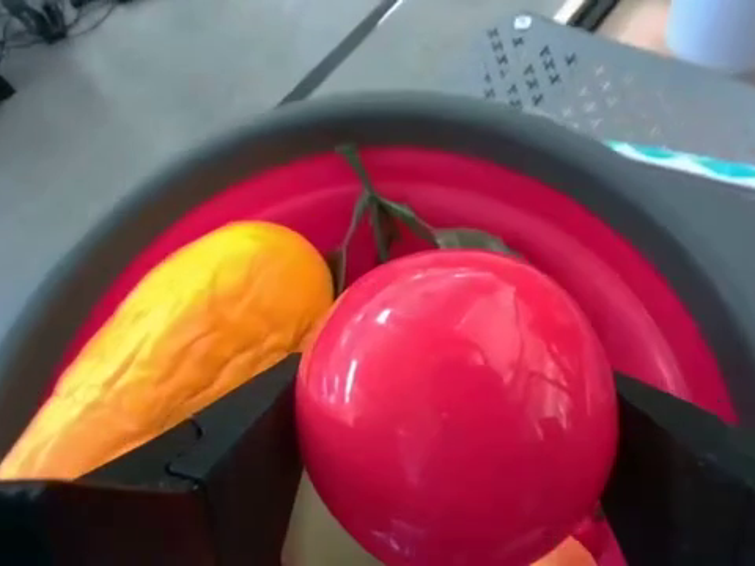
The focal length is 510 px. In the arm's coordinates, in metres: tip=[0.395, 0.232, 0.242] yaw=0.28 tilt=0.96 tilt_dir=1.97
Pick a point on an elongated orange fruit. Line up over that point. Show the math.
Elongated orange fruit: at (186, 354)
Spot straight below the gripper: (441, 376)
Offset right in the image ≈ -0.065 m
Offset up in the image ≈ 0.013 m
Image right, in the arm's axes = (cos(yaw), sin(yaw)) = (cos(0.28), sin(0.28)) = (0.961, 0.276)
Image up, in the arm's axes = (-sin(yaw), cos(yaw)) = (-0.276, 0.961)
Move = offset right × image right + offset up × image up = -0.065 × (0.961, 0.276) + 0.013 × (-0.276, 0.961) = (-0.066, -0.005) m
Target = tip + move = (0.395, 0.232) + (-0.066, -0.005) = (0.329, 0.227) m
Length of the move = √((-0.066)² + (-0.005)²) = 0.066 m
Lined up already (within 0.02 m)? 0.066 ≥ 0.02, so no
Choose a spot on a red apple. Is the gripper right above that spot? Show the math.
Red apple: at (456, 417)
Spot straight below the gripper: (441, 376)
Offset right in the image ≈ 0.003 m
Offset up in the image ≈ -0.021 m
Image right, in the arm's axes = (cos(yaw), sin(yaw)) = (cos(0.28), sin(0.28)) = (0.961, 0.276)
Image up, in the arm's axes = (-sin(yaw), cos(yaw)) = (-0.276, 0.961)
Move = offset right × image right + offset up × image up = 0.003 × (0.961, 0.276) + (-0.021) × (-0.276, 0.961) = (0.009, -0.019) m
Target = tip + move = (0.395, 0.232) + (0.009, -0.019) = (0.404, 0.213) m
Length of the move = √(0.009² + (-0.019)²) = 0.021 m
Lined up (within 0.02 m)? 0.021 ≥ 0.02, so no
